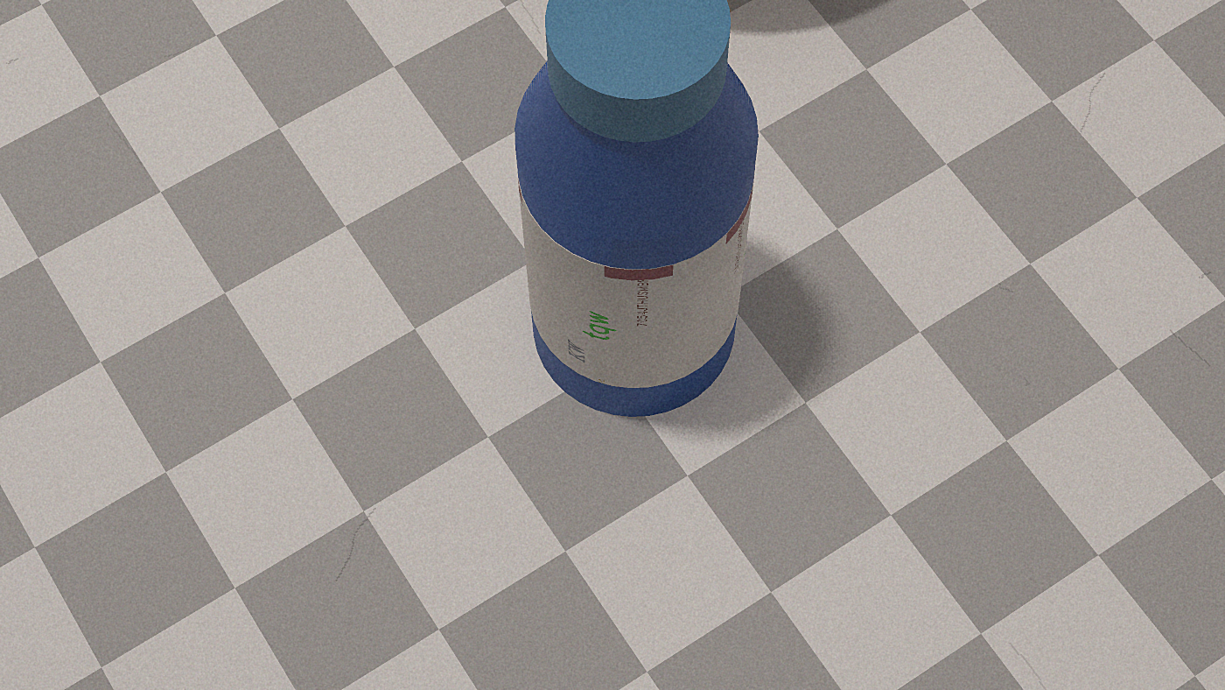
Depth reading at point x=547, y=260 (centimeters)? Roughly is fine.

36 cm

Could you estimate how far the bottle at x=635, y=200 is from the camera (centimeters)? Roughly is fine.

33 cm

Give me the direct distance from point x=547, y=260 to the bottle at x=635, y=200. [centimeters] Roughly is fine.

3 cm

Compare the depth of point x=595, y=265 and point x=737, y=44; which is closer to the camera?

point x=595, y=265

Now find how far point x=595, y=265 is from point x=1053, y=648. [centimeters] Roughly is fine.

12 cm

